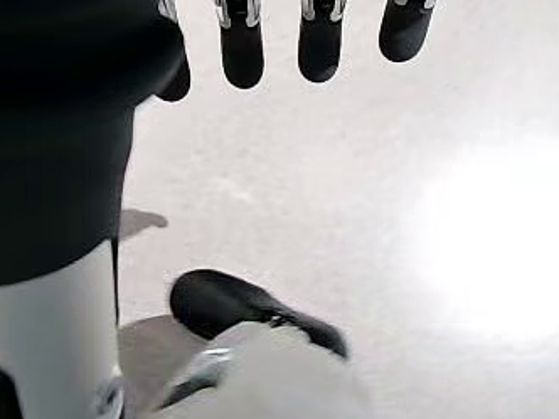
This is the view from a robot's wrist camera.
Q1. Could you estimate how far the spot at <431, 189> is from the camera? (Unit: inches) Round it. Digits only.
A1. 23

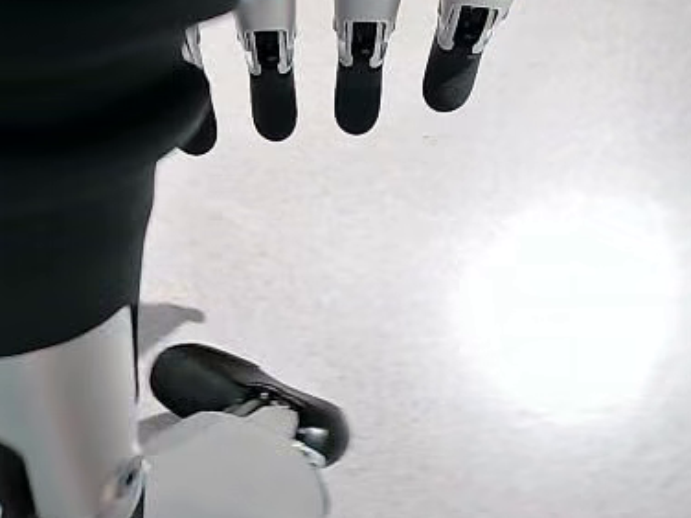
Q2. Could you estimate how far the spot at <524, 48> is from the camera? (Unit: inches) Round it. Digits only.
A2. 24

